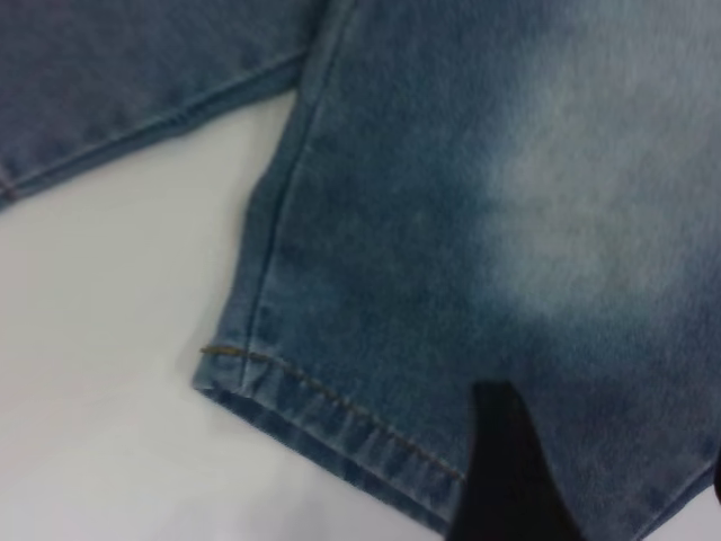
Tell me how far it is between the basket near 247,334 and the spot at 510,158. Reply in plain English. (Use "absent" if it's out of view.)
absent
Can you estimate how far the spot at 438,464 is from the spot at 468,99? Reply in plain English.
The actual distance between the spot at 468,99 and the spot at 438,464 is close to 14.2 centimetres.
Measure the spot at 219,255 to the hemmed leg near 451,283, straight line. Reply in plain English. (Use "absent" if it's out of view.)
The 3D distance between the spot at 219,255 and the hemmed leg near 451,283 comes to 8.9 centimetres.
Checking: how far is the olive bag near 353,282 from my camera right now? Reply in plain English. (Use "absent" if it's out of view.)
absent
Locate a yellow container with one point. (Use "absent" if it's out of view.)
absent
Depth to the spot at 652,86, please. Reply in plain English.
The spot at 652,86 is at a depth of 25.8 centimetres.
